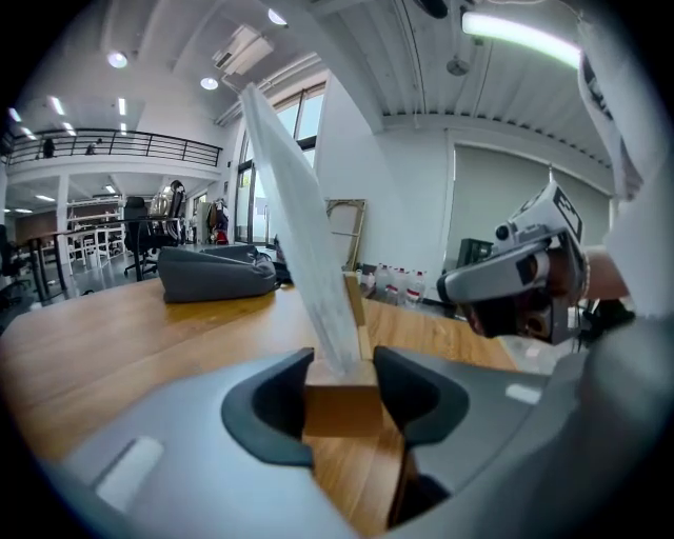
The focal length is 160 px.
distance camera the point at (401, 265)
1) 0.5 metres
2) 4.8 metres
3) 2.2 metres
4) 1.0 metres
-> 3
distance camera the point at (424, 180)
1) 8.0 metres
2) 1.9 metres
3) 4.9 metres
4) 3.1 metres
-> 2
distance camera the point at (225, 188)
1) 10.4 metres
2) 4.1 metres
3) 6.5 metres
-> 2
